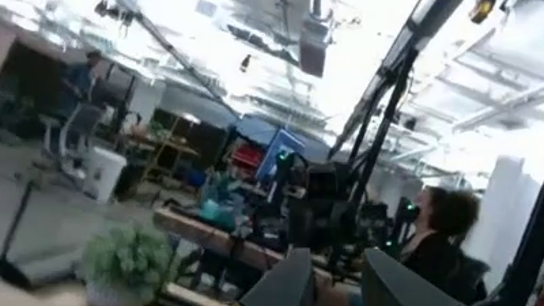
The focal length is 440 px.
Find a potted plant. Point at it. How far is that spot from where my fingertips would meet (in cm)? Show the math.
Where the fingertips would meet: at (343, 270), depth ≈ 11.0 cm
Potted plant: at (125, 271), depth ≈ 64.1 cm
Forward = object depth - fingertip depth = 64.1 - 11.0 = 53.1 cm
Right of the fingertips ≈ -26.8 cm
Down from the fingertips ≈ 9.5 cm
Total distance = √(forward² + right² + down²) = √(53.1² + (-26.8)² + 9.5²) = 60.2 cm
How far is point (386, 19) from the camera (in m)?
3.77
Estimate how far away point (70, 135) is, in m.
5.12
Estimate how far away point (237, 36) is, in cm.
514.3
